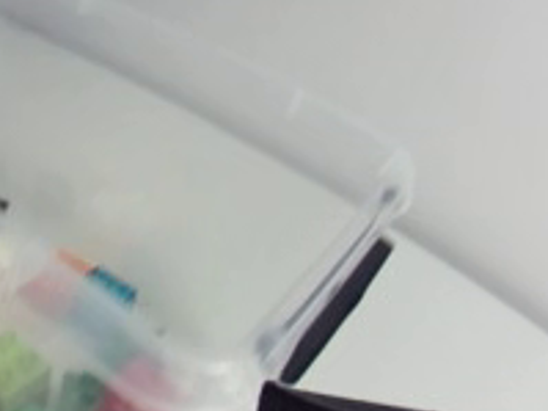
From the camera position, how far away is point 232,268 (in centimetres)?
35.2

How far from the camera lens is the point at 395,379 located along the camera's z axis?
1.425 ft

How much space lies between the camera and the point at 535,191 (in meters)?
0.532

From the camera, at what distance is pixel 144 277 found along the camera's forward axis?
383mm

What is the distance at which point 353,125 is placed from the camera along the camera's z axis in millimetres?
300

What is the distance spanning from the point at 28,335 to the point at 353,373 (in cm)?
27.0

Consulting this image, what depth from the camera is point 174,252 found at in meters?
0.368

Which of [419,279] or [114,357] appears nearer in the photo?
[114,357]

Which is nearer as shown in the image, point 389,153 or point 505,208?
point 389,153

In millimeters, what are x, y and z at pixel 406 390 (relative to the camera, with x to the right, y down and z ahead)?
(99, 126, 428)

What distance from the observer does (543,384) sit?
486 mm

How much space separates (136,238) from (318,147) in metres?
0.135

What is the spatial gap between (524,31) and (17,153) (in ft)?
1.357

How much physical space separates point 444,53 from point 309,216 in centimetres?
28.0

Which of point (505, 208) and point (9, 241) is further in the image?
point (505, 208)

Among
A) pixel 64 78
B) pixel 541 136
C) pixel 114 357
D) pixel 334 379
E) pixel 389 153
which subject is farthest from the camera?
pixel 541 136

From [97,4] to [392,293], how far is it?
12.66 inches

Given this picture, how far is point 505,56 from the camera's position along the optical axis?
1.648 feet

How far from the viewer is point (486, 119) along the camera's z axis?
53.1cm

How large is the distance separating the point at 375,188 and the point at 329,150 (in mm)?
40

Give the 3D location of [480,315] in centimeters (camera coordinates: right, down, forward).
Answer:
(18.7, 9.1, 52.9)

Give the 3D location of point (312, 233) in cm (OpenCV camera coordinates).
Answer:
(2.0, 1.4, 32.3)

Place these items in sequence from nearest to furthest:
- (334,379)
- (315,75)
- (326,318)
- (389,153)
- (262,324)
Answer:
(262,324) → (326,318) → (389,153) → (334,379) → (315,75)
